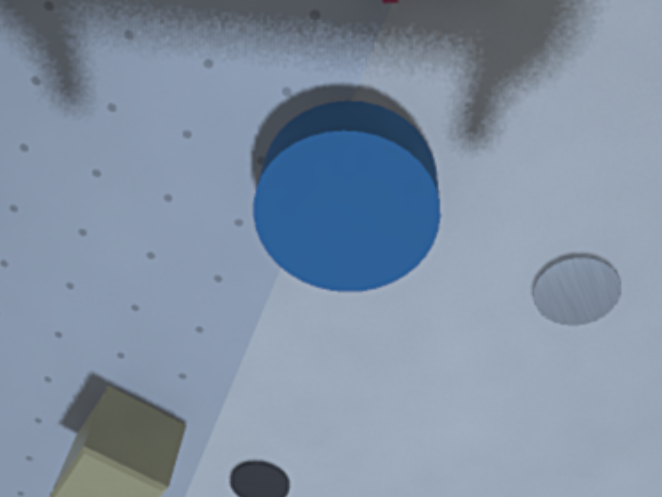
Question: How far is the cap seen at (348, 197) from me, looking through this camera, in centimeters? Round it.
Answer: The cap seen at (348, 197) sits about 22cm away.

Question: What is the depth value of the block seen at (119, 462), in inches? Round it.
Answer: Close to 11in.

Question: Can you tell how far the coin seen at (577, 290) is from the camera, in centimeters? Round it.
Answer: Close to 25cm.

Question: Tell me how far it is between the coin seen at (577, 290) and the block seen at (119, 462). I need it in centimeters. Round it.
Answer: Straight line: 16cm.

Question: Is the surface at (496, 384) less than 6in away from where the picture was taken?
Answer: no

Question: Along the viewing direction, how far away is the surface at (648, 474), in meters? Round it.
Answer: About 0.30m.

